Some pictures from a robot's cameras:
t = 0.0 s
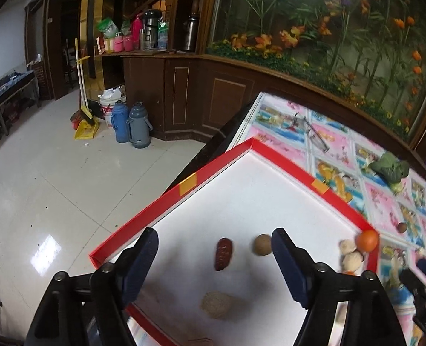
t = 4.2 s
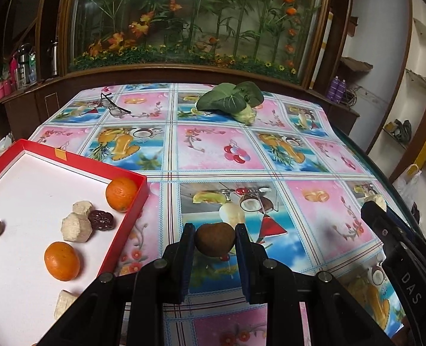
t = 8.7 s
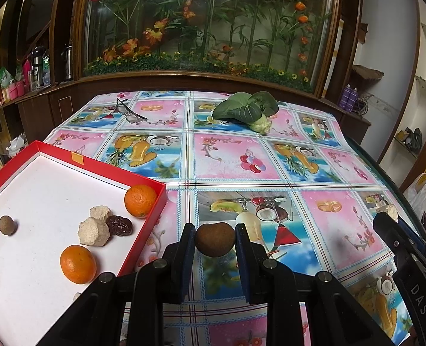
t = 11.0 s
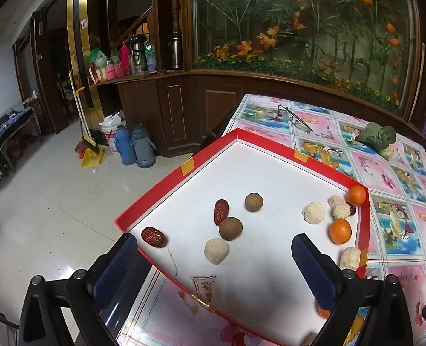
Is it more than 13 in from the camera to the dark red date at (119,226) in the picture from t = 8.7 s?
no
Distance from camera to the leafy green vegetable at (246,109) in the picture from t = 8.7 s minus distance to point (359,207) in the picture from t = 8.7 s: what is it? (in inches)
4.9 in
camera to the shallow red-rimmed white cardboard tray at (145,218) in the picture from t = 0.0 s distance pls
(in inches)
6.0 in
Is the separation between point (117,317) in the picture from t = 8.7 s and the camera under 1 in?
no
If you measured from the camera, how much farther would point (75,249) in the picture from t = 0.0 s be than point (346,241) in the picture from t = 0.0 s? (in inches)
23.1 in
